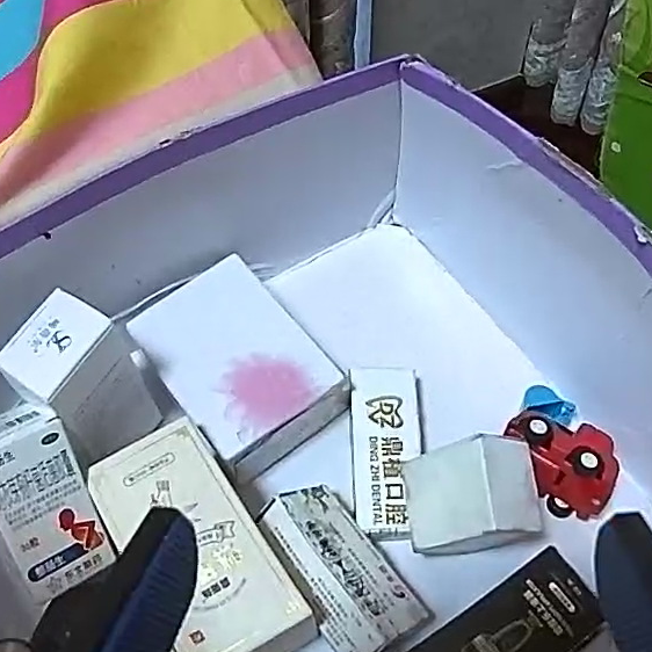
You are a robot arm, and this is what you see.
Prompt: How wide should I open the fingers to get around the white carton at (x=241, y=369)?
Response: 6.5 cm

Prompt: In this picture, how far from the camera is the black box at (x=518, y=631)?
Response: 25.1 cm

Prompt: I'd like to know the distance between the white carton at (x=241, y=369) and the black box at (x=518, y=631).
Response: 16.1 cm

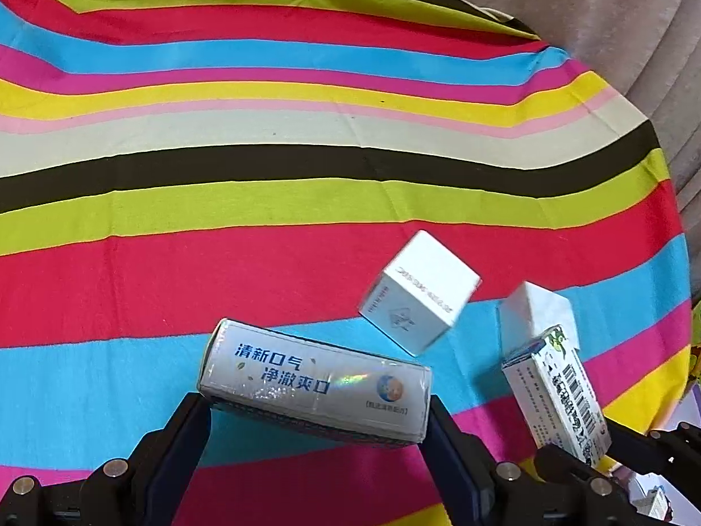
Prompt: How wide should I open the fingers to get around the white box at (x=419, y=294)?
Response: 4.1 cm

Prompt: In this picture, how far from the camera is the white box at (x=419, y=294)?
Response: 15.5 cm

